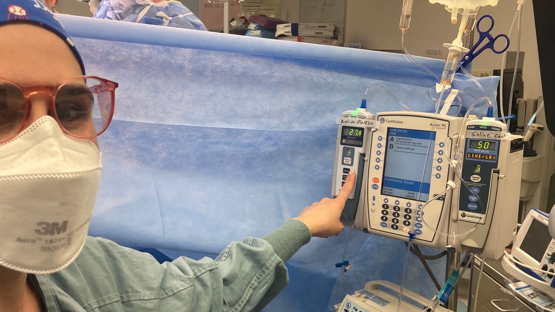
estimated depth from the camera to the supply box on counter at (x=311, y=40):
3.5 m
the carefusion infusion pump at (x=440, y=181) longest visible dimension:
0.3 m
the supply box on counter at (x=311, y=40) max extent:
0.3 m
